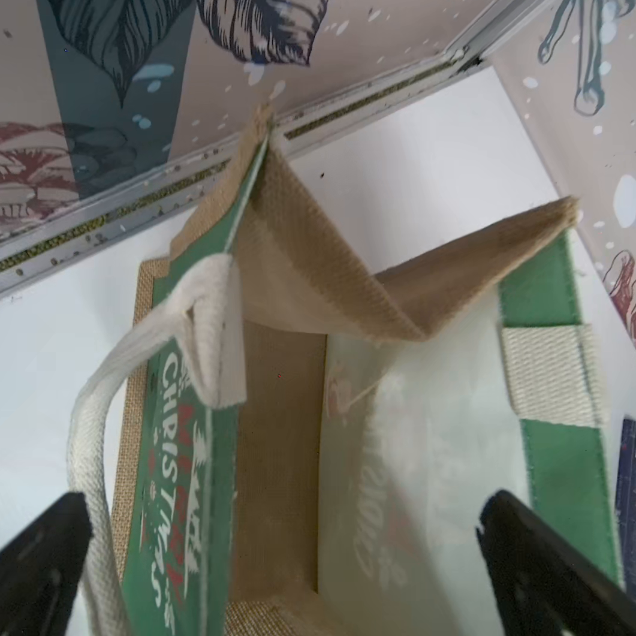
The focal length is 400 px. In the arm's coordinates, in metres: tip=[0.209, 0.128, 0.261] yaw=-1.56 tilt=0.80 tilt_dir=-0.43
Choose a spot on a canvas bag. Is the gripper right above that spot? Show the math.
Canvas bag: at (276, 615)
Spot straight below the gripper: (156, 425)
Gap right in the image: about 0.063 m
Gap up in the image: about -0.095 m
Image right, in the arm's axes = (cos(yaw), sin(yaw)) = (cos(-1.56), sin(-1.56)) = (0.011, -1.000)
Image up, in the arm's axes = (-sin(yaw), cos(yaw)) = (1.000, 0.011)
Move = gap right * image right + gap up * image up = 0.063 * (0.011, -1.000) + (-0.095) * (1.000, 0.011) = (-0.094, -0.064) m
Goal = tip + move = (0.209, 0.128) + (-0.094, -0.064) = (0.115, 0.064) m
Length of the move = sqrt((-0.094)^2 + (-0.064)^2) = 0.114 m
Lined up (within 0.02 m)? 0.114 >= 0.02, so no
